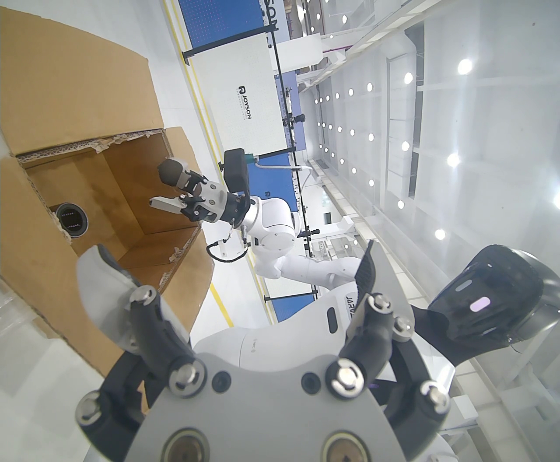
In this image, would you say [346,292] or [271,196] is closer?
[346,292]

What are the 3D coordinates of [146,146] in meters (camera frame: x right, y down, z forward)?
(-0.250, -0.182, 0.422)

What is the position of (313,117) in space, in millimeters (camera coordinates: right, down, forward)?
(1702, -4319, 7623)

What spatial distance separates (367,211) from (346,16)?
5.614 meters

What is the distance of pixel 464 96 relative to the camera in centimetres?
349.7

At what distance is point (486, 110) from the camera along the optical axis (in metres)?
3.210

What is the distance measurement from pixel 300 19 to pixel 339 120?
3170mm

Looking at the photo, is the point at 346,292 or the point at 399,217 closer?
the point at 346,292

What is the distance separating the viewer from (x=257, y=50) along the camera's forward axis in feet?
7.763

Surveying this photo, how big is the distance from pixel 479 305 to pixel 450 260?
5.636 metres

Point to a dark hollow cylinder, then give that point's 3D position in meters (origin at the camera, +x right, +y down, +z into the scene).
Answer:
(72, 218), at (-0.279, -0.023, 0.286)

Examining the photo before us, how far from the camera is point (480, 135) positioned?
342.5 cm

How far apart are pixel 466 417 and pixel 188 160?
17.976 ft

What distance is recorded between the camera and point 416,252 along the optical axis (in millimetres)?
5461

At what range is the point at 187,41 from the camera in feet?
7.668

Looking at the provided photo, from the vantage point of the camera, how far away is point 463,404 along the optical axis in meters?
3.258

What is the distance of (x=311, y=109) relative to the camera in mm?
7516

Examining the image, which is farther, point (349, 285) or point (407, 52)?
point (407, 52)
